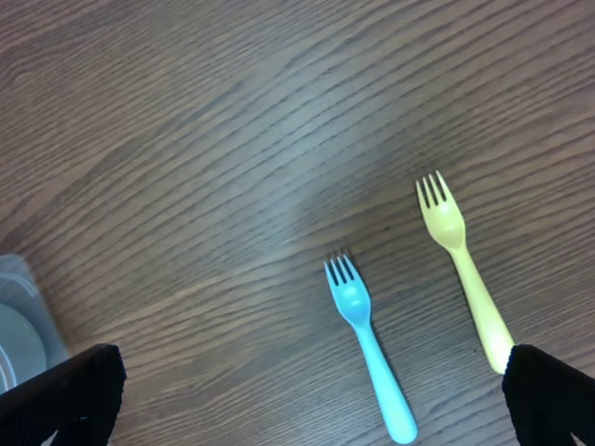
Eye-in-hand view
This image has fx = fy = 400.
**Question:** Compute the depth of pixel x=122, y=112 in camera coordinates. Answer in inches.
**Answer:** around 11.8 in

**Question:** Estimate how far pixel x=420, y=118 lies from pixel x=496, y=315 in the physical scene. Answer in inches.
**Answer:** around 5.9 in

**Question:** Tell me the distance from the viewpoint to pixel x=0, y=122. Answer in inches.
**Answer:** around 12.3 in

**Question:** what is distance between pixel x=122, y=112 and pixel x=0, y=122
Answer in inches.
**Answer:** around 3.9 in

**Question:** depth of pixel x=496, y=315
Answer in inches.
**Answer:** around 11.2 in

